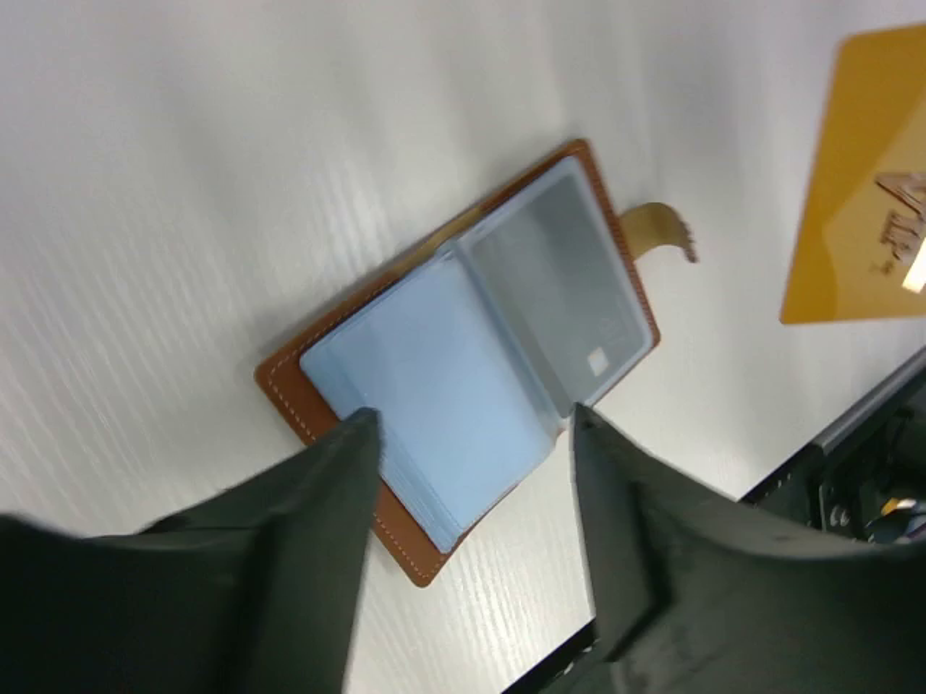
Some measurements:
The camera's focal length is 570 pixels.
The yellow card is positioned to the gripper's right.
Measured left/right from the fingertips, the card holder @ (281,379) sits 60 millimetres left.
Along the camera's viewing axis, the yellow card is 306 millimetres out.
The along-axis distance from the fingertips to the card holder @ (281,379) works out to 23 millimetres.
